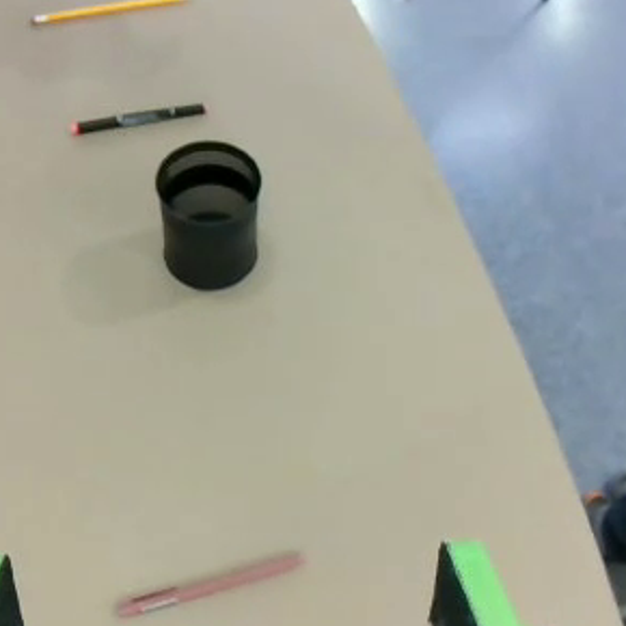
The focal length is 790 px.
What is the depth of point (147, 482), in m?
0.59
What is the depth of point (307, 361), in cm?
63.4
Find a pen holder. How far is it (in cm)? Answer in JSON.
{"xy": [206, 180], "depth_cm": 62.8}
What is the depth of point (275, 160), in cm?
72.9
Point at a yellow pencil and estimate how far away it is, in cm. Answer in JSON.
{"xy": [158, 1], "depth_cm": 83.6}
